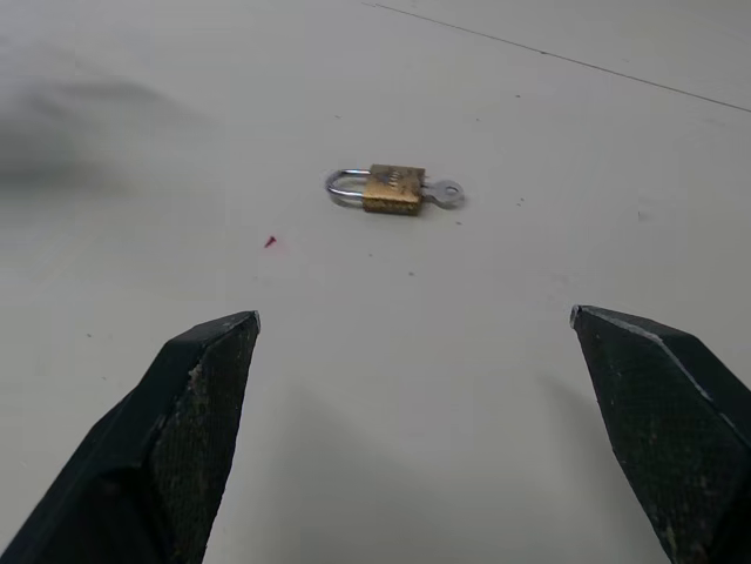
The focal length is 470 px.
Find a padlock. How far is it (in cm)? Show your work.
Location: (394, 188)
Edges: (325, 184), (462, 195)
Apparent span = √((462 − 325)² + (195 − 184)²) = 137 px
Actual span ≈ 5.6 cm
Distance from the camera = focal length × actual span / apparent span = 470 × 5.6 / 137 = 19.2 cm
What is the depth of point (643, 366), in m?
0.076
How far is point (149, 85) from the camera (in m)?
0.251
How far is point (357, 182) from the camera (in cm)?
19.5
